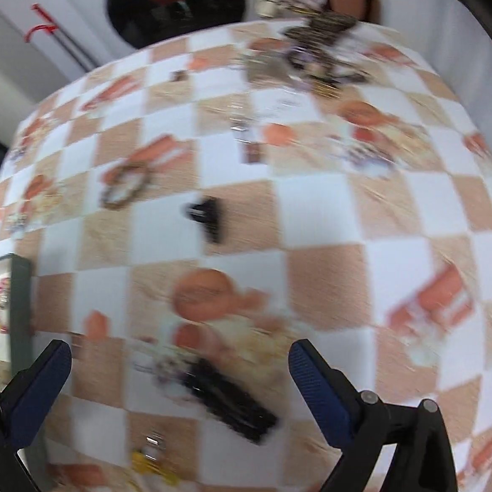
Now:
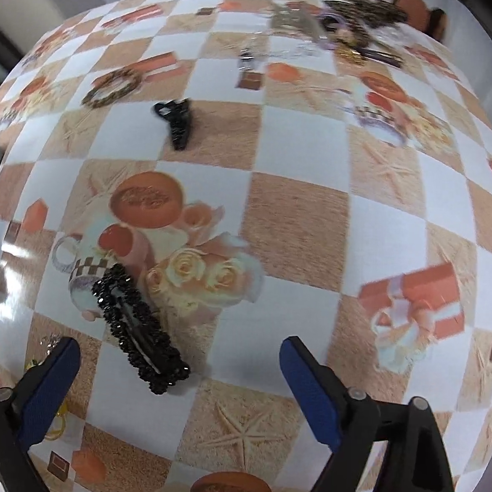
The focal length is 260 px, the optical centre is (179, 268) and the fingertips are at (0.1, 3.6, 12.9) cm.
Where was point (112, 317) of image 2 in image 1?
[205, 399]
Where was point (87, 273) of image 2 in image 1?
[171, 370]
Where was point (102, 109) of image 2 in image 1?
[123, 210]
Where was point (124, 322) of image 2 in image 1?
[217, 400]
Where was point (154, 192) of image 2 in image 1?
[207, 288]
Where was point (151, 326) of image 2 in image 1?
[239, 396]
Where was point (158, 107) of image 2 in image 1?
[186, 208]
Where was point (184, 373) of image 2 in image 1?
[277, 424]
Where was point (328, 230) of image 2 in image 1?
[354, 280]
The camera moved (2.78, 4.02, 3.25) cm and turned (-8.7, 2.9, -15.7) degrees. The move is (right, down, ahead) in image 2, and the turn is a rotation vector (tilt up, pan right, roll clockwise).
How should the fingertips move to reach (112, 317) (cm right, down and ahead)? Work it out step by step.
Same point in image 1: (205, 399)
Lens distortion: large, but it has little effect on this depth
Without the rotation = (205, 399) rotated by (8.7, -2.9, 15.7) degrees = (162, 353)
Shift in x = 162 - 112 = 50 px
Pixels from centre = 162 - 179 = -17 px
Depth = (focal length · move right - pixels from centre · move ahead) / shift = (260 · 2.78 - (-17) · 3.25) / 50 = (722.8 - (-55.25)) / 50 = 778.05 / 50 = 15.6 cm
Right of the camera ≈ -4.2 cm
Down from the camera ≈ 3.1 cm
From the fingertips = (right, down, depth) - fingertips = (-4.2, 3.1, 15.6) - (0.1, 3.6, 12.9) = (-4.3, -0.5, 2.7) cm
Would closing now pinch that exact spot? no
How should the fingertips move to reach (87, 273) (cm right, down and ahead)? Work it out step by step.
Same point in image 1: (171, 370)
Lens distortion: small
Without the rotation = (171, 370) rotated by (8.7, -2.9, 15.7) degrees = (138, 320)
Shift in x = 138 - 87 = 51 px
Pixels from centre = 138 - 179 = -41 px
Depth = (focal length · move right - pixels from centre · move ahead) / shift = (260 · 2.78 - (-41) · 3.25) / 51 = (722.8 - (-133.25)) / 51 = 856.05 / 51 = 16.8 cm
Right of the camera ≈ -6.2 cm
Down from the camera ≈ 0.3 cm
From the fingertips = (right, down, depth) - fingertips = (-6.2, 0.3, 16.8) - (0.1, 3.6, 12.9) = (-6.3, -3.3, 3.9) cm
Would closing now pinch that exact spot? no
